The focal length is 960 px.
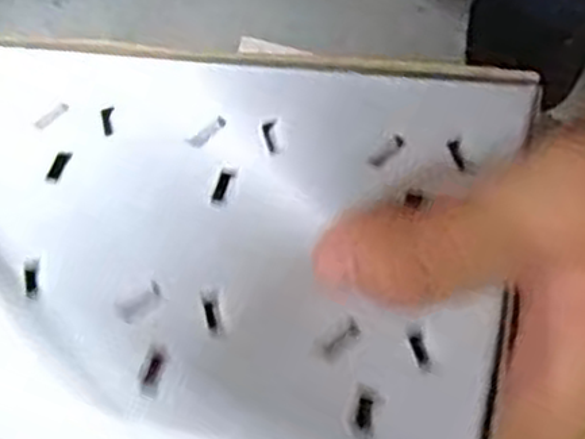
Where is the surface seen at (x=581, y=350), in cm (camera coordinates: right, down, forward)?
(5.7, 2.6, 20.1)

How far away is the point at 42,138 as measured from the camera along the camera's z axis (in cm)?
24.0

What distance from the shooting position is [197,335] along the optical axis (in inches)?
7.87

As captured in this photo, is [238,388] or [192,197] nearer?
[238,388]

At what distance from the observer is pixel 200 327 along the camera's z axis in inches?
7.91

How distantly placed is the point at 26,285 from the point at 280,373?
6.1cm

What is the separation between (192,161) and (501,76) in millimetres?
75

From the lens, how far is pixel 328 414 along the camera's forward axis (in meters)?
0.187

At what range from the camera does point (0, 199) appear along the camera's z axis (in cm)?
22.8

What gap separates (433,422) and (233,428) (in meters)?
0.038

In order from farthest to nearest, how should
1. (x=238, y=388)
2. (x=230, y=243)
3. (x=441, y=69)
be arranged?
1. (x=441, y=69)
2. (x=230, y=243)
3. (x=238, y=388)

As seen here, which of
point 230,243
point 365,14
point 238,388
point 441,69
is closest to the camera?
point 238,388

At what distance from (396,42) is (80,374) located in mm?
321

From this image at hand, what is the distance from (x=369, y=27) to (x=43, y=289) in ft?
1.004

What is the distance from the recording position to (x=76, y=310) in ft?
0.672

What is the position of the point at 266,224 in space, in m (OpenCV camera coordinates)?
(-0.006, 0.001, 0.219)

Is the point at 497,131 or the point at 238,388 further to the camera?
the point at 497,131

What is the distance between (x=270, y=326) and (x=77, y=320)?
4.2 centimetres

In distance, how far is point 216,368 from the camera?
0.195 m

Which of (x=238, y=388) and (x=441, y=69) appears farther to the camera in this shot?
(x=441, y=69)

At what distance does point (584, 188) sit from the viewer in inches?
7.39

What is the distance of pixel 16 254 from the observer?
0.709 ft

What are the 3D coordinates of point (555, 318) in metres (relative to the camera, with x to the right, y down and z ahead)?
(0.052, 0.020, 0.202)
